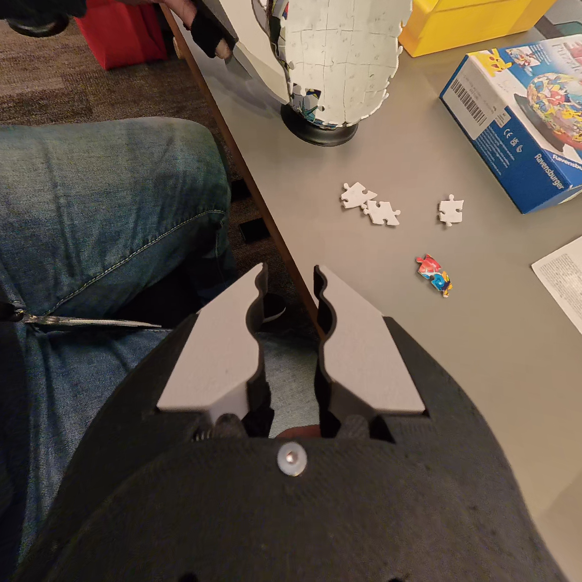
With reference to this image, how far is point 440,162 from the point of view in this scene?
0.291m

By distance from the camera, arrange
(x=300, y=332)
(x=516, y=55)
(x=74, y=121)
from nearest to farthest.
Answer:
(x=516, y=55) → (x=300, y=332) → (x=74, y=121)

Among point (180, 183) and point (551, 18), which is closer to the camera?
point (180, 183)

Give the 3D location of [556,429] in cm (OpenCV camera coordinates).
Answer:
(23.1, 12.0, 21.2)

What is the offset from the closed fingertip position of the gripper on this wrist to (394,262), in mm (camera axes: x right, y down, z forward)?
(102, -14, 89)

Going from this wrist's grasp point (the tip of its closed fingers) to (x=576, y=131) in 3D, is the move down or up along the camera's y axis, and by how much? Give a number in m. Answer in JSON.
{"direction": "up", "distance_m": 0.157}

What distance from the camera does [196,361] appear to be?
0.075 meters

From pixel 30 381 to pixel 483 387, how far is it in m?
0.380

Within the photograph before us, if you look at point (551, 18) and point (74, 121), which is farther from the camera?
point (74, 121)

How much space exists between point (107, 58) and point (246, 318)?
64.91 inches

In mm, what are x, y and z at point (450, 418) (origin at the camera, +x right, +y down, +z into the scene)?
(40, 32, 61)

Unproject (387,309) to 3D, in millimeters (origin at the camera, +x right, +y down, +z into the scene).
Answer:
(89, 17, 225)

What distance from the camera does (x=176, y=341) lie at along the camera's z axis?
3.22 inches

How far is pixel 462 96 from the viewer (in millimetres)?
301

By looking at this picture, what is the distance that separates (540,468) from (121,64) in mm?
1808

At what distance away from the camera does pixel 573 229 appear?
0.944 feet

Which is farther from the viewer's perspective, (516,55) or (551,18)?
(551,18)

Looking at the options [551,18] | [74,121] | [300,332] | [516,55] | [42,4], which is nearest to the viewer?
[42,4]

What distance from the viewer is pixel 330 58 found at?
0.685 feet

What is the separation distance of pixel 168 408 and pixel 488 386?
263 mm

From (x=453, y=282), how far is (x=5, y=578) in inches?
15.49

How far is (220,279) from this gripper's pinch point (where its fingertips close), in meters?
0.312

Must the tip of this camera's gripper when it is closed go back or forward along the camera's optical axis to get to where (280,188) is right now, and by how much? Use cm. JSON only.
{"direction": "forward", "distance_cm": 9.7}

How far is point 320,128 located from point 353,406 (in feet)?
0.939

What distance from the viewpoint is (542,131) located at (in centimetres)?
25.7

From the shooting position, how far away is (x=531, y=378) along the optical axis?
0.224m

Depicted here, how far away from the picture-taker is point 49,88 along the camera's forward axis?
3.495 feet
